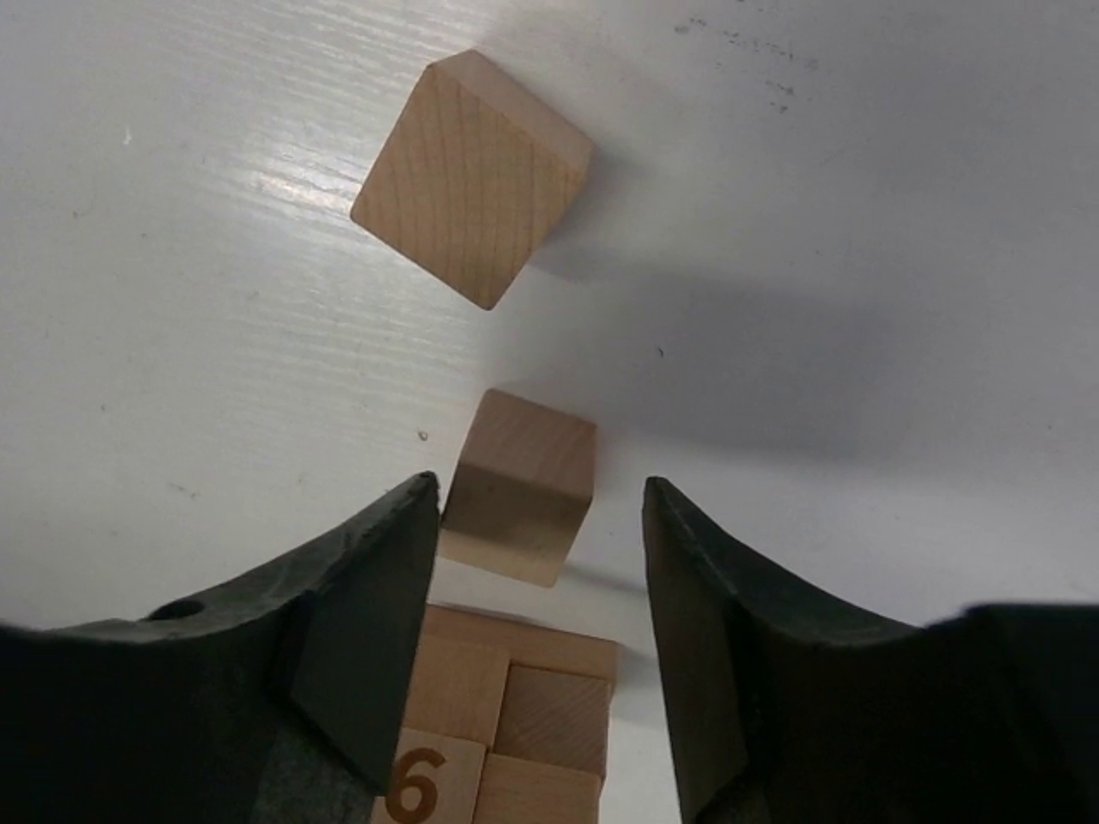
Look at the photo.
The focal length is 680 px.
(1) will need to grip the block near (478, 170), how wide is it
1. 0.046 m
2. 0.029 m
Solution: 2. 0.029 m
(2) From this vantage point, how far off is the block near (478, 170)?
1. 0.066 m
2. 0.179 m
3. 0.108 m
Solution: 3. 0.108 m
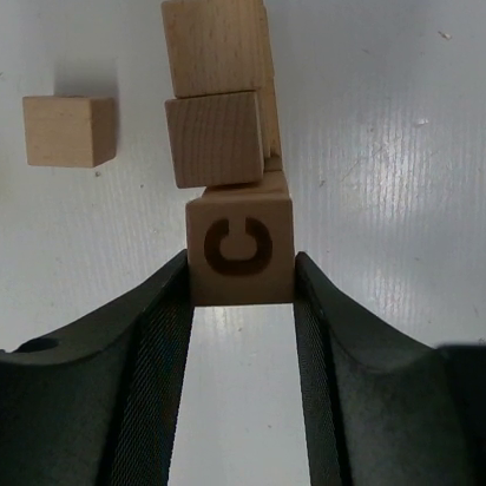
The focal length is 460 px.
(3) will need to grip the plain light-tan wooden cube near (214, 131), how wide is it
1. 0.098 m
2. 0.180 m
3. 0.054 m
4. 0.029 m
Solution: 4. 0.029 m
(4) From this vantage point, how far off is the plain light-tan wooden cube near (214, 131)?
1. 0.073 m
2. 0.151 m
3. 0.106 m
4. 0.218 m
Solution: 2. 0.151 m
